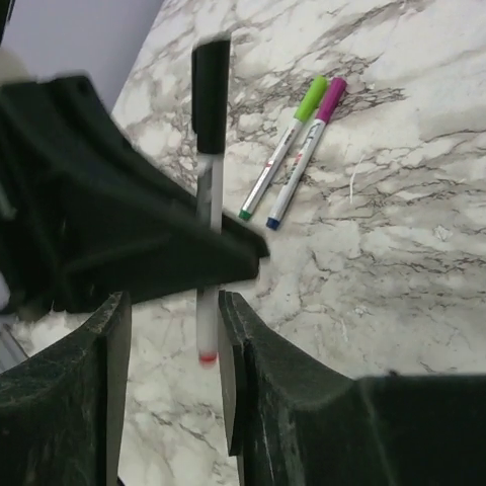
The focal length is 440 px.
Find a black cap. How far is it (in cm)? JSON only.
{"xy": [210, 66], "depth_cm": 15.0}
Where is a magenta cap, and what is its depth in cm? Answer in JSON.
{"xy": [334, 91], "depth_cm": 36.6}
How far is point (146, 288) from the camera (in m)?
0.183
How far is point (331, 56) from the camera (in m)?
0.399
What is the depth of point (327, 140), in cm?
36.4
